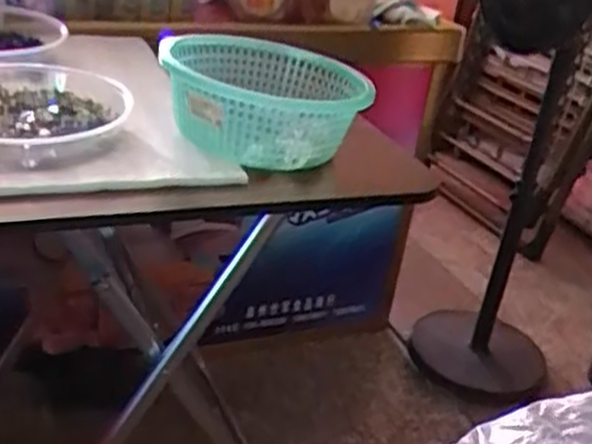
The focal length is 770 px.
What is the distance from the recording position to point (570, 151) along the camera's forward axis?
2130 millimetres

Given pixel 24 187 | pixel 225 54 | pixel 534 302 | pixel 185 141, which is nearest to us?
pixel 24 187

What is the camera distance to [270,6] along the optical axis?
1399 mm

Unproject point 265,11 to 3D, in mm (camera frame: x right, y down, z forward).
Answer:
(-56, -381, 1400)

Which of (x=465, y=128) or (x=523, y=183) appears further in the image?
(x=465, y=128)

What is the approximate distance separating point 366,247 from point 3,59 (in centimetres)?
85.5

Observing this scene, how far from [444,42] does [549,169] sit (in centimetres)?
67.9

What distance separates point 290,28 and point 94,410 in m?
0.740

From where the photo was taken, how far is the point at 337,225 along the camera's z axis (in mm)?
1535

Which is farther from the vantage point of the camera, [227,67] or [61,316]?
[61,316]

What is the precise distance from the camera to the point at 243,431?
1457mm

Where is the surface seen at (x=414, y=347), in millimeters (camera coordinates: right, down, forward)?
(261, 276, 1714)

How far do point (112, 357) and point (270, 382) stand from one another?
0.337 metres

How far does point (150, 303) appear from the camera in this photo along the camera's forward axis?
135.3 centimetres

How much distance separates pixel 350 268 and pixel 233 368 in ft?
1.048

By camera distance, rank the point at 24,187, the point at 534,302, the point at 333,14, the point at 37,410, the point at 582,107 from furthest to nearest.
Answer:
the point at 582,107 → the point at 534,302 → the point at 333,14 → the point at 37,410 → the point at 24,187

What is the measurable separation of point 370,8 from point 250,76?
1.933 feet

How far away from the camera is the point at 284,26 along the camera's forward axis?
1.388m

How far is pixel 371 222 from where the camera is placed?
1559 mm

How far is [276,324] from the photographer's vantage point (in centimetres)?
163.6

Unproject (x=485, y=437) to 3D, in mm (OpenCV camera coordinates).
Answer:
(85, 97, 350)

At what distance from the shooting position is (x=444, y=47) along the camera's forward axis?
1.579 metres

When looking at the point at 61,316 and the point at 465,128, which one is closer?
the point at 61,316
